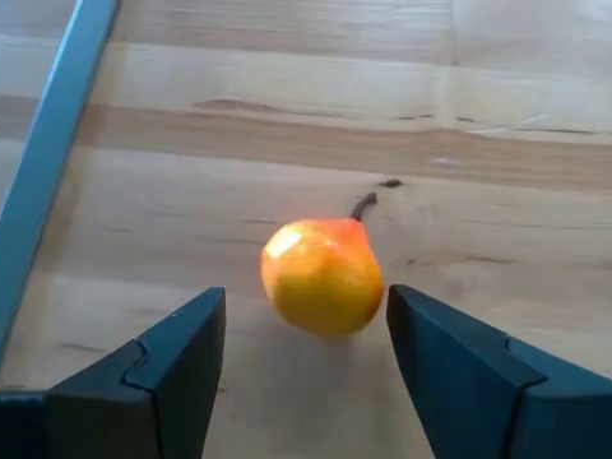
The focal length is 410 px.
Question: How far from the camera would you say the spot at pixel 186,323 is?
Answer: 8 centimetres.

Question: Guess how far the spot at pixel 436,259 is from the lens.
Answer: 12 centimetres.

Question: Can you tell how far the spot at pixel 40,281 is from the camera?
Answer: 11 centimetres.

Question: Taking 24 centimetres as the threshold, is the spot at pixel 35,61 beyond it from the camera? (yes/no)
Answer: No.

